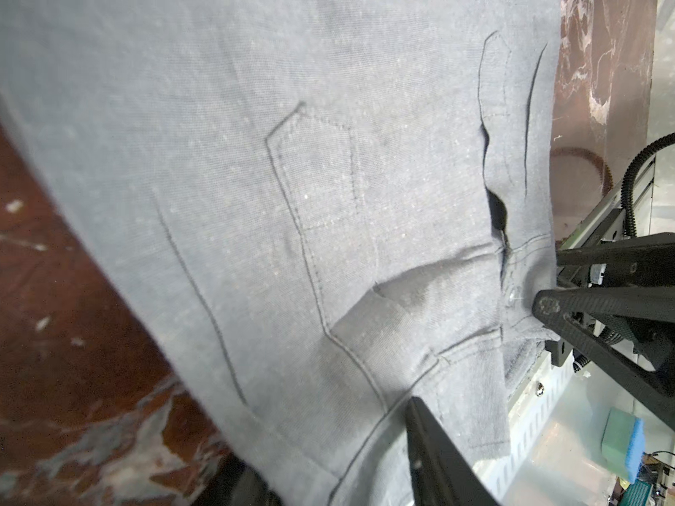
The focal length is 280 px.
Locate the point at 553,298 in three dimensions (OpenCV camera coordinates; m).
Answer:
(0.115, 0.023, 0.149)

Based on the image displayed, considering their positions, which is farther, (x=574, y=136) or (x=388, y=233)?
(x=574, y=136)

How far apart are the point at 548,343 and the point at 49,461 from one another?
28.8 centimetres

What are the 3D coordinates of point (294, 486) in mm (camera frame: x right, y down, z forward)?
(-11, 57, 75)

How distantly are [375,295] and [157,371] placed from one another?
0.214 ft

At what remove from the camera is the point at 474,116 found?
0.415ft

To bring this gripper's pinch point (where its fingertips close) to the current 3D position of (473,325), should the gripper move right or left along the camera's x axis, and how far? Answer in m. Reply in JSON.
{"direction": "right", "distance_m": 0.059}

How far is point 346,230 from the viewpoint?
0.089 meters

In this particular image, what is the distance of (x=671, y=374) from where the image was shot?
0.132m

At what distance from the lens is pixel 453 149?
120mm

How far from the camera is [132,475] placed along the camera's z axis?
2.98 inches

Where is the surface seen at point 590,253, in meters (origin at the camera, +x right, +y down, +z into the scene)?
(0.160, 0.000, 0.177)

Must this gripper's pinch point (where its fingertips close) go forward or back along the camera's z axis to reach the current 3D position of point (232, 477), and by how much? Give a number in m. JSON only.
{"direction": "back", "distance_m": 0.031}

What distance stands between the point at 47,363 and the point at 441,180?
13.0 cm

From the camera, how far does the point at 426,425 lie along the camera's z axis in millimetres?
77

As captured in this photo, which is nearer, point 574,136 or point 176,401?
point 176,401

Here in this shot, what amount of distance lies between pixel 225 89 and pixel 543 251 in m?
0.192

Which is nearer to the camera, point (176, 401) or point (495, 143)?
point (176, 401)

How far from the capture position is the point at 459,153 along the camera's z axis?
0.122m

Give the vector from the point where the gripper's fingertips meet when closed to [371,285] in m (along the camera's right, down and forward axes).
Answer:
(0.010, -0.040, 0.002)

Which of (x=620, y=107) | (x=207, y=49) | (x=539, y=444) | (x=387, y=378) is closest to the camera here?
(x=207, y=49)

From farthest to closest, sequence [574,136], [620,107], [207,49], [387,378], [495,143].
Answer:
[620,107] → [574,136] → [495,143] → [387,378] → [207,49]

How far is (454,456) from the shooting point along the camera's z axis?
0.066 meters

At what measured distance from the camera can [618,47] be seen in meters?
0.263

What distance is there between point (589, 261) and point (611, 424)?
409 mm

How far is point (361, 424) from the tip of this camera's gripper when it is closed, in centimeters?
1.2

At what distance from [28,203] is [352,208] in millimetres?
75
